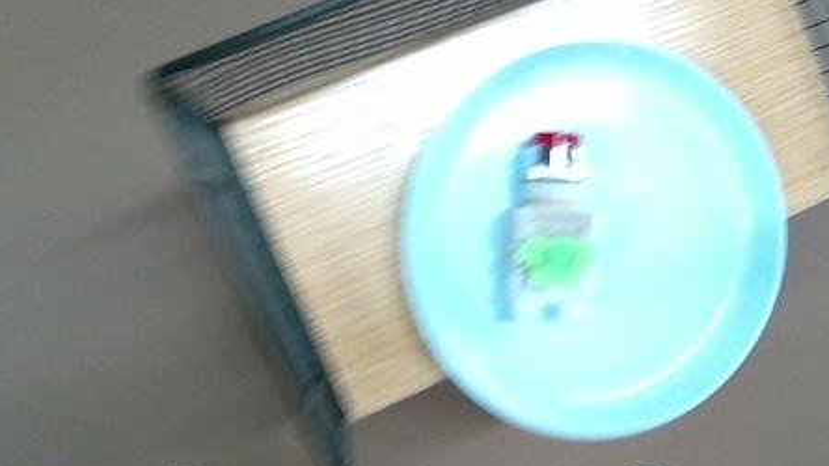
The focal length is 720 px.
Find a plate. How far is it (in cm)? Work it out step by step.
Location: (680, 192)
Edge pixels: (593, 43), (593, 438)
Apparent size = 438 - 43 = 395 px
Physical size ≈ 18.3 cm
Distance = focal length * physical size / apparent size = 720 * 18.3 / 395 = 33.4 cm
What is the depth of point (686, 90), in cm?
35.2
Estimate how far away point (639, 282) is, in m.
0.35
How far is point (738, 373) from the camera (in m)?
0.55
